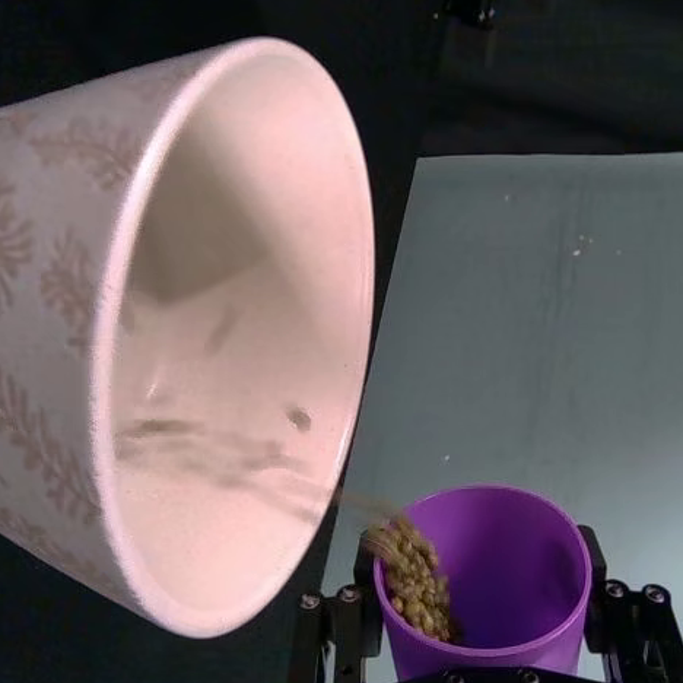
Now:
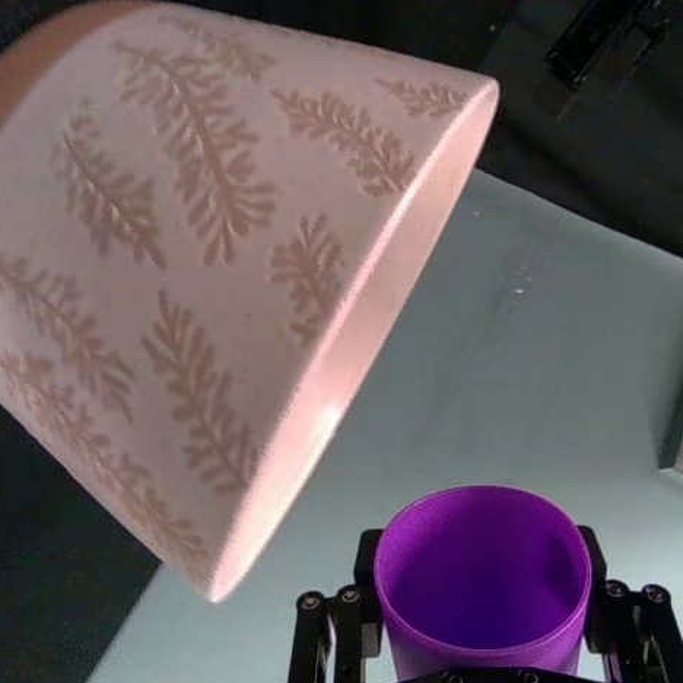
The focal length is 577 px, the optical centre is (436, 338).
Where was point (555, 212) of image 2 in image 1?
[584, 161]
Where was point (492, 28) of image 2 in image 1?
[437, 18]
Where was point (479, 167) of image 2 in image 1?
[490, 151]
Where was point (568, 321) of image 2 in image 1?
[638, 262]
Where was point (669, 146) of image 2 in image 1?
[672, 46]
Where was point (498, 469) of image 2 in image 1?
[621, 432]
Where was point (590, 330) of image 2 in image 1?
[665, 261]
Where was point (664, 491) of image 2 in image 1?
out of view
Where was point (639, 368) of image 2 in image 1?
out of view
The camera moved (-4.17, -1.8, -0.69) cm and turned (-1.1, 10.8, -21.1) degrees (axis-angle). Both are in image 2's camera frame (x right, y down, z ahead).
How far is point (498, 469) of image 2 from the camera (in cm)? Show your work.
Match in image 1: (621, 432)
Lens distortion: small
Without the rotation = (621, 432) rotated by (1.1, -10.8, 21.1) degrees = (467, 456)
Disparity in x = 467 - 498 = -31 px
Pixels from centre = 467 - 436 = 31 px
Depth = (focal length * move right - pixels from centre * move ahead) / disparity = (577 * (-4.17) - 31 * (-0.69)) / (-31) = (-2406.09 - (-21.39)) / (-31) = -2384.7 / (-31) = 76.9 cm
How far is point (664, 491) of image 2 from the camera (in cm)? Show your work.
Match in image 1: out of view, so can't triangulate
Depth ~ 81.2 cm
